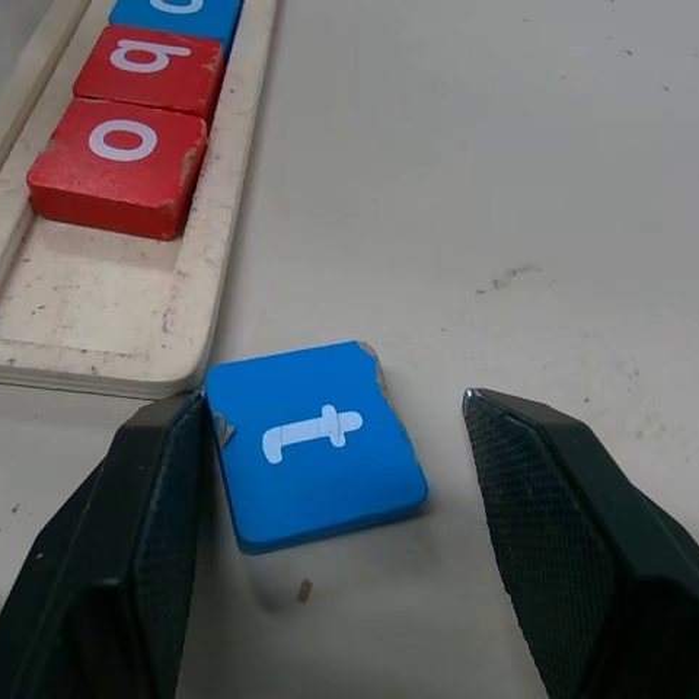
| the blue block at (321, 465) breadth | 2.9 centimeters |
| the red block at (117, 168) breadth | 3.1 centimeters |
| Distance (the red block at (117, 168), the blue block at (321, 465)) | 7.1 centimeters |
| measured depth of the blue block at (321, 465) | 8.9 centimeters |
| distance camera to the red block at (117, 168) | 11.4 centimeters |
